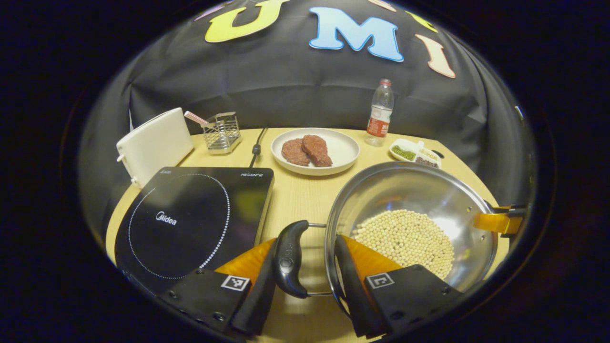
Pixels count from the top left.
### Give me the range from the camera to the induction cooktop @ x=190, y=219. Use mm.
Relative to the camera, the induction cooktop @ x=190, y=219 sits at a depth of 149 mm.

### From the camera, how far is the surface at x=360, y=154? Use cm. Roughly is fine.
The surface at x=360, y=154 sits 38 cm from the camera.

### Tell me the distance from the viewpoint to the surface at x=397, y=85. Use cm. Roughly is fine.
The range from the camera to the surface at x=397, y=85 is 39 cm.

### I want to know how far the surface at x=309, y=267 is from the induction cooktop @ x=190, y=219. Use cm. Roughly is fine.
From the surface at x=309, y=267 to the induction cooktop @ x=190, y=219 it is 17 cm.

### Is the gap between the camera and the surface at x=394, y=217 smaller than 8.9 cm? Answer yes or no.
no

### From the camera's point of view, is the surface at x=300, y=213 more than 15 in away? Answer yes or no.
no

